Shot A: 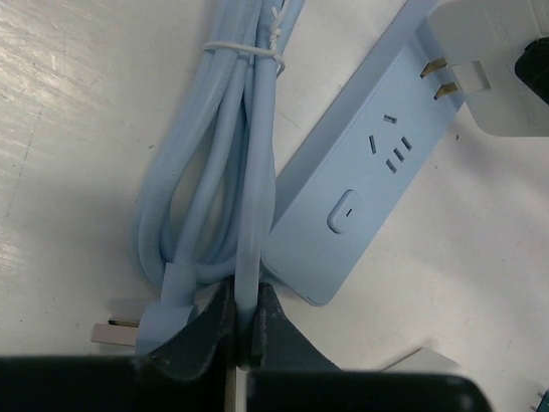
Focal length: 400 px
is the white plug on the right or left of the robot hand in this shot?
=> Right
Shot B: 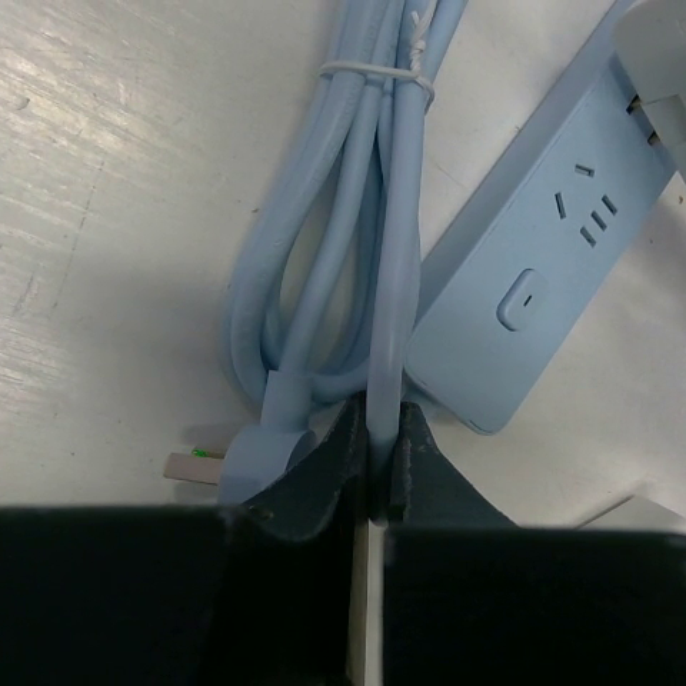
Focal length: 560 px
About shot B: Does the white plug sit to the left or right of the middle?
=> Right
